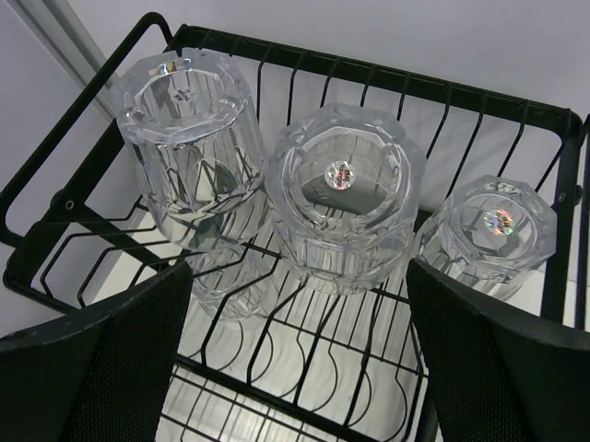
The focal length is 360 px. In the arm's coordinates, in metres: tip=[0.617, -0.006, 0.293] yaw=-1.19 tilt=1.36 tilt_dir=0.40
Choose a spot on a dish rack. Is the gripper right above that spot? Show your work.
Dish rack: pixel (330, 370)
Spot straight below the gripper: (313, 354)
Gap right in the image ≈ 0.017 m
Gap up in the image ≈ -0.016 m
Image right, in the arm's axes = (cos(yaw), sin(yaw)) = (cos(-1.19), sin(-1.19)) = (0.372, -0.928)
Image up, in the arm's axes = (-sin(yaw), cos(yaw)) = (0.928, 0.372)
Move = gap right * image right + gap up * image up = 0.017 * (0.372, -0.928) + (-0.016) * (0.928, 0.372) = (-0.009, -0.022) m
Target = tip + move = (0.617, -0.006) + (-0.009, -0.022) = (0.608, -0.028) m
Length of the move = sqrt((-0.009)^2 + (-0.022)^2) = 0.024 m
Lined up (within 0.02 m)? 0.024 >= 0.02, so no
